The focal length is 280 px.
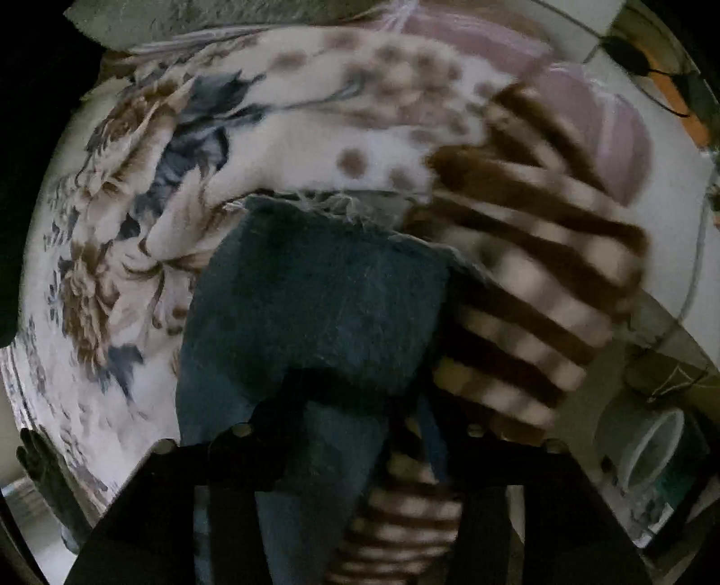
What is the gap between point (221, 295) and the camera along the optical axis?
0.112m

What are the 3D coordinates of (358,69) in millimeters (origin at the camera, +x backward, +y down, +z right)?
(-121, -139, 0)

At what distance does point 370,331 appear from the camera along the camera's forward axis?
0.336ft

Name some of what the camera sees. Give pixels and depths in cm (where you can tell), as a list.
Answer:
- white bucket (652, 450)
- frayed hem (324, 207)
- blanket (135, 252)
- pants (315, 306): 10.8 cm

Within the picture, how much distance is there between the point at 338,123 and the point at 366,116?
0.016 metres

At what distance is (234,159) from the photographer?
0.447 feet

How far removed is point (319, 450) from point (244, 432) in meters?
0.043

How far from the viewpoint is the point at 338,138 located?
0.127m

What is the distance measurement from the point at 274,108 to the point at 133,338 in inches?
7.60

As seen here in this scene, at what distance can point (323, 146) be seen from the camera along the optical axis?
129mm

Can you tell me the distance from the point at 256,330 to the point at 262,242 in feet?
0.124

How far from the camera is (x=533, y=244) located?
97 millimetres

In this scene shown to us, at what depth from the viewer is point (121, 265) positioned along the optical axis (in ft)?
0.514

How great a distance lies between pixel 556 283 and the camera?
0.093m

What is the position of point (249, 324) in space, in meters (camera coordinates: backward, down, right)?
(-0.112, 0.009, -0.047)
